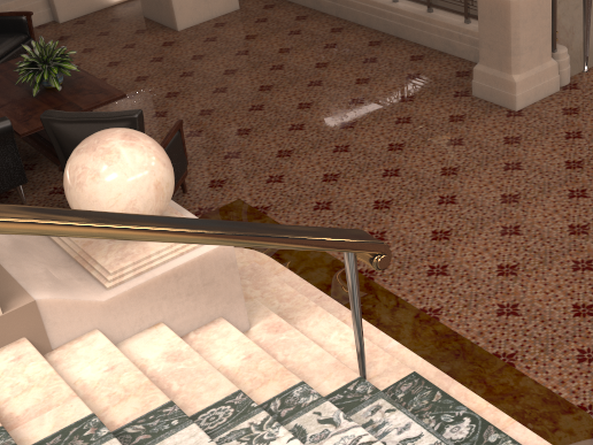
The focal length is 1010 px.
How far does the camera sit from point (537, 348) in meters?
4.96

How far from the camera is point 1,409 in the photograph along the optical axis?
3781mm

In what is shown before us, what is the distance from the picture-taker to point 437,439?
13.4 ft

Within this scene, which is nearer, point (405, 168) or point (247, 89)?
point (405, 168)

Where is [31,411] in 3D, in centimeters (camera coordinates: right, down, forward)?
(-99, 71, 375)

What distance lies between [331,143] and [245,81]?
58.8 inches

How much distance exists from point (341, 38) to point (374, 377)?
4.84 meters

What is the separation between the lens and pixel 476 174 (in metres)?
6.55

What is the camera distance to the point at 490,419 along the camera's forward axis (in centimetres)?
457

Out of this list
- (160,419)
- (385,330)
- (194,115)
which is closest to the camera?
(160,419)

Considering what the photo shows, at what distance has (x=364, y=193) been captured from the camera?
653 centimetres

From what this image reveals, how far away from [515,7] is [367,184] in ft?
5.24

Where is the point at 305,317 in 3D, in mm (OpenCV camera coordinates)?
(44, 492, 5188)

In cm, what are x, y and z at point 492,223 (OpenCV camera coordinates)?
(116, 1, 601)

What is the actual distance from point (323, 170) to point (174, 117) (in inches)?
64.9

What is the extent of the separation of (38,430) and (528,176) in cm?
382

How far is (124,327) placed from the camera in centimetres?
447

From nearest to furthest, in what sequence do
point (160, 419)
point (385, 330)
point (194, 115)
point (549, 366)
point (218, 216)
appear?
point (160, 419) < point (549, 366) < point (385, 330) < point (218, 216) < point (194, 115)

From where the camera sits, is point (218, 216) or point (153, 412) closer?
point (153, 412)

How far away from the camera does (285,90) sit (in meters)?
8.14

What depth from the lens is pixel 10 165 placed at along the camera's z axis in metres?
6.84

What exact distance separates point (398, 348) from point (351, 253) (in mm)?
997

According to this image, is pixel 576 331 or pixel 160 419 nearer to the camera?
pixel 160 419
